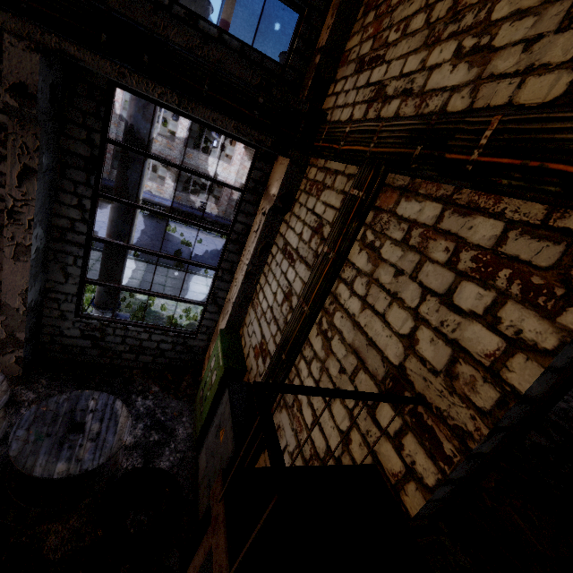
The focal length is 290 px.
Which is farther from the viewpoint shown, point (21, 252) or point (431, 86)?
point (21, 252)

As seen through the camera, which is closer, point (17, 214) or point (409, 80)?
point (409, 80)

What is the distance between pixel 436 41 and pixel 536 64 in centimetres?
150

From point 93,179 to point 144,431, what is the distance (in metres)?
5.49

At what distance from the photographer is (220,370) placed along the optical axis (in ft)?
19.5

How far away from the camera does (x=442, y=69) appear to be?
297cm

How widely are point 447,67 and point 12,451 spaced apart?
720 cm

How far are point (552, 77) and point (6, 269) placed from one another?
7.81 m

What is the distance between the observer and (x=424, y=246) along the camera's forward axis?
2654mm

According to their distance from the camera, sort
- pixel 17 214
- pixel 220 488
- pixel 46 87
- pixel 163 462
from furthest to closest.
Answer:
pixel 163 462 > pixel 17 214 > pixel 46 87 > pixel 220 488

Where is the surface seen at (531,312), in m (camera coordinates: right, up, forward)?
(1.53, -0.16, 1.80)

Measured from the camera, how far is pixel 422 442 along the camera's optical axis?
7.36 ft

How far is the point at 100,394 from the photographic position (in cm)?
529

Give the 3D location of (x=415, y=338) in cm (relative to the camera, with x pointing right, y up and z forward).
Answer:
(113, -46, 251)

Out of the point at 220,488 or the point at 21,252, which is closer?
the point at 220,488

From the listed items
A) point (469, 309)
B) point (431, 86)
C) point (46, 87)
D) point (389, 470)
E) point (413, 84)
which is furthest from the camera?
point (46, 87)

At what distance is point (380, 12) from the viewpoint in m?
4.44

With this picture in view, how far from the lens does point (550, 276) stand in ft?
5.75

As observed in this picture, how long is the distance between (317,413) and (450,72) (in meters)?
3.98

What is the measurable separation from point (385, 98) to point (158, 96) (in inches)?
137

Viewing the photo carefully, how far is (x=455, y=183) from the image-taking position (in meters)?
2.43

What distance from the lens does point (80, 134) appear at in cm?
530

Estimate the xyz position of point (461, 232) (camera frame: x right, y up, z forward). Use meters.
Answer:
(1.44, 0.44, 2.35)
